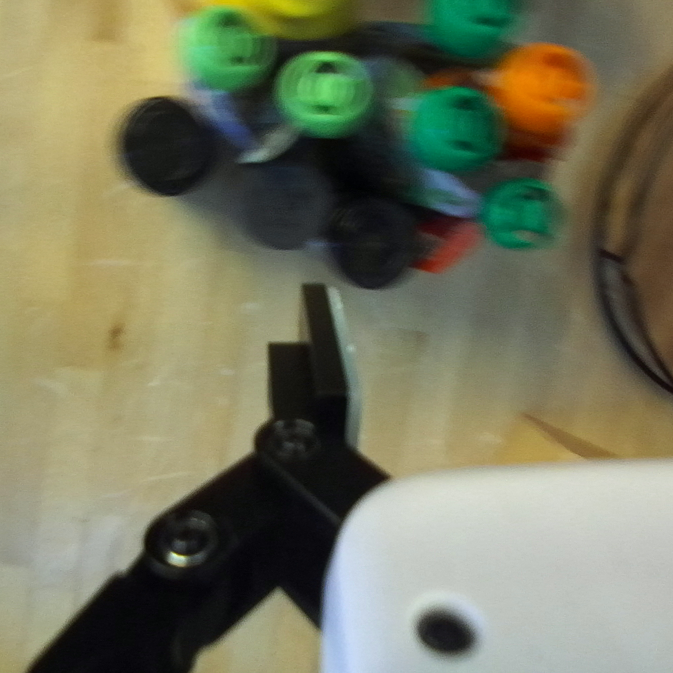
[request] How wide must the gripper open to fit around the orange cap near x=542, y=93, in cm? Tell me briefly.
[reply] From the image, the width of the orange cap near x=542, y=93 is estimated at 3.6 cm.
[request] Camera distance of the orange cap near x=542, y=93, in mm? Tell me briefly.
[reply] In camera coordinates, the orange cap near x=542, y=93 has a depth of 268 mm.
